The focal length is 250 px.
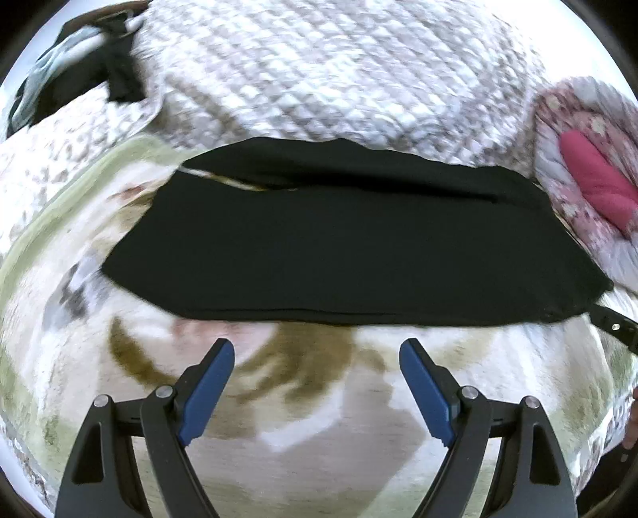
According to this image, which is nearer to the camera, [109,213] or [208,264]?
[208,264]

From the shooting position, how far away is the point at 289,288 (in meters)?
0.162

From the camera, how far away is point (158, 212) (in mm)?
190

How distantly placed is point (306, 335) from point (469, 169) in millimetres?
428

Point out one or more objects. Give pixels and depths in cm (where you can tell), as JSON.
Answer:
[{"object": "pink pillow", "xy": [594, 179]}, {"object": "quilted grey-white cover", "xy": [327, 75], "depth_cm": 32.2}]

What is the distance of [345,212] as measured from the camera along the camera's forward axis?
23.0cm

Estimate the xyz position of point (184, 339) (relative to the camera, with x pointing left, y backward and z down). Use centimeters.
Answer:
(8.6, -14.1, 4.3)

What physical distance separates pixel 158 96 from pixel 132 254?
0.357 metres

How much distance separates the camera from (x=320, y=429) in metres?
0.103

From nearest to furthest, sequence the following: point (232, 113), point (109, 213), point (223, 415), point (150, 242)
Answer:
1. point (223, 415)
2. point (150, 242)
3. point (109, 213)
4. point (232, 113)

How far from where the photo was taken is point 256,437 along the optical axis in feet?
0.324

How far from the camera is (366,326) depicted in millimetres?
147

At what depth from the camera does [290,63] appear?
0.305 m

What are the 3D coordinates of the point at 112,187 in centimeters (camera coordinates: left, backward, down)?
(26.8, -22.7, -11.4)

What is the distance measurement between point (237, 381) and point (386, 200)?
226 mm

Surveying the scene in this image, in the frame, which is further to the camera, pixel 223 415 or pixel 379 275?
pixel 379 275

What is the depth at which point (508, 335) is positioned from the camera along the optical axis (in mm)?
139

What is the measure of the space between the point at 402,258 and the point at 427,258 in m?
0.022
